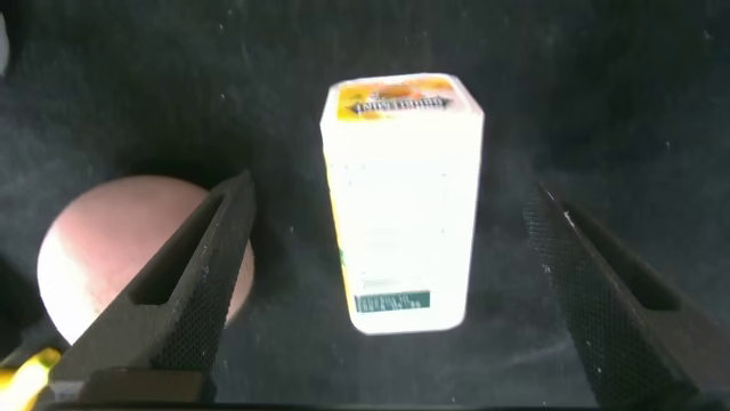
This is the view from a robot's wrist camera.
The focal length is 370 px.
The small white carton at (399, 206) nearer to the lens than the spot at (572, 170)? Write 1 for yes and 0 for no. 1
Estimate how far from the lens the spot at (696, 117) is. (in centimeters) 12.6 centimeters.
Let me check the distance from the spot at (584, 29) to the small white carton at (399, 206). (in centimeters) 8.1 centimeters.
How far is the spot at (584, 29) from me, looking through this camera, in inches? 4.4 inches.
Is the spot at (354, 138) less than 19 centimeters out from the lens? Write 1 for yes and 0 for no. 1
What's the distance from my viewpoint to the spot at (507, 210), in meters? 0.145 meters.
